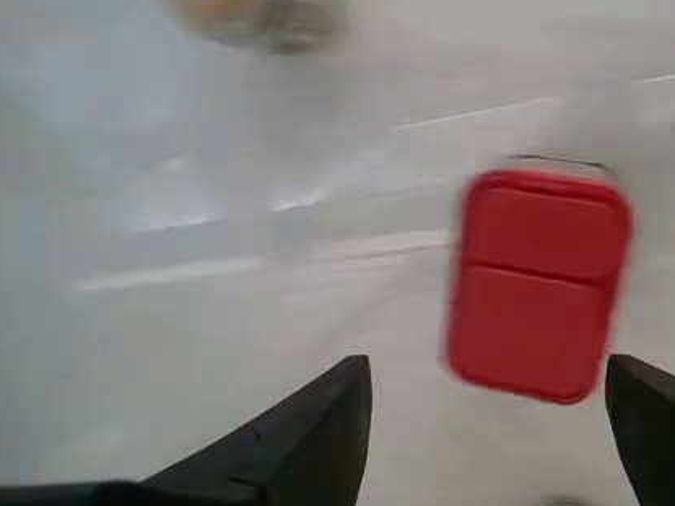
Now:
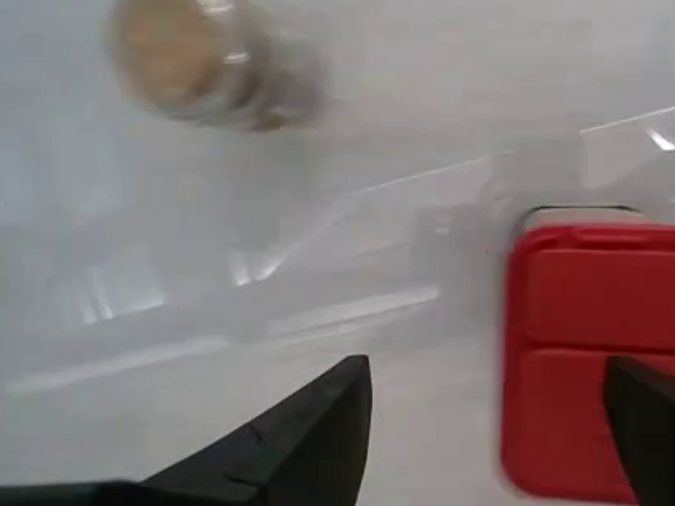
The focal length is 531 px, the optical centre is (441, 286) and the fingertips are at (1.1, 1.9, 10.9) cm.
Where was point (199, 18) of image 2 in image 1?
out of view
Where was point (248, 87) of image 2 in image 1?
[269, 12]
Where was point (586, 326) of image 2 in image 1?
[519, 252]
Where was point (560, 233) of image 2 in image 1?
[505, 176]
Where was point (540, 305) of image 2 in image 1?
[484, 232]
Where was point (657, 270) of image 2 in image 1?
[580, 213]
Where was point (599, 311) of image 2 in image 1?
[530, 242]
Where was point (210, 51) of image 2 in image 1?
out of view
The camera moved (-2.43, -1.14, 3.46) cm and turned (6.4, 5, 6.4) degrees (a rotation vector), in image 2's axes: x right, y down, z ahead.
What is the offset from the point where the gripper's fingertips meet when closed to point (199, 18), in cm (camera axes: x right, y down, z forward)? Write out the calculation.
Same point in image 1: out of view, so can't triangulate
Depth by eye: about 14.4 cm
Right of the camera = (x - centre x) * depth / focal length = (199 - 441) * 14.4 / 531 = -6.6 cm
Down from the camera = (y - centre y) * depth / focal length = (18 - 286) * 14.4 / 531 = -7.3 cm
From the fingertips = (right, down, depth) - fingertips = (-6.6, -7.3, 14.4) - (1.1, 1.9, 10.9) = (-7.7, -9.2, 3.5) cm
Between the fingers? no
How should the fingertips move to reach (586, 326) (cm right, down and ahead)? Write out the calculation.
Same point in image 1: (519, 252)
Lens distortion: small
Corrected for the turn = (519, 252) rotated by (-6.4, -5, -6.4) degrees = (471, 306)
Shift in x = 471 - 586 = -115 px
Pixels from centre = 471 - 441 = 30 px
Depth = (focal length * move right - pixels from centre * move ahead) / shift = (531 * (-2.43) - 30 * 3.46) / (-115) = (-1290.33 - 103.8) / (-115) = -1394.13 / (-115) = 12.1 cm
Right of the camera = (x - centre x) * depth / focal length = (586 - 441) * 12.1 / 531 = 3.3 cm
Down from the camera = (y - centre y) * depth / focal length = (326 - 286) * 12.1 / 531 = 0.9 cm
From the fingertips = (right, down, depth) - fingertips = (3.3, 0.9, 12.1) - (1.1, 1.9, 10.9) = (2.2, -1.0, 1.2) cm
Between the fingers? maybe
